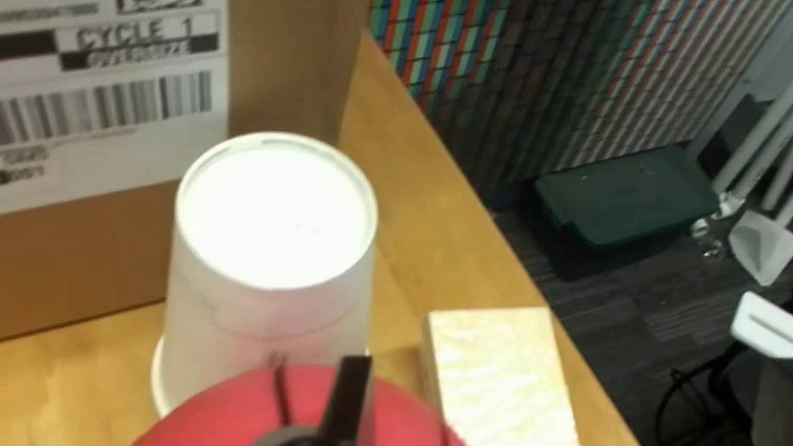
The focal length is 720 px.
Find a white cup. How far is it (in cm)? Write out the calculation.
Location: (270, 274)
Edges: (170, 269), (370, 286)
Size in pixels = √((370 - 170)² + (286 - 269)²) = 201 px
True size ≈ 6.1 cm
Depth = focal length · true size / size in pixels = 720 · 6.1 / 201 = 21.9 cm
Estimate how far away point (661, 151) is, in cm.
159.0
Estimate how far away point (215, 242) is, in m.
0.212
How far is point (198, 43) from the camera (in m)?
0.212
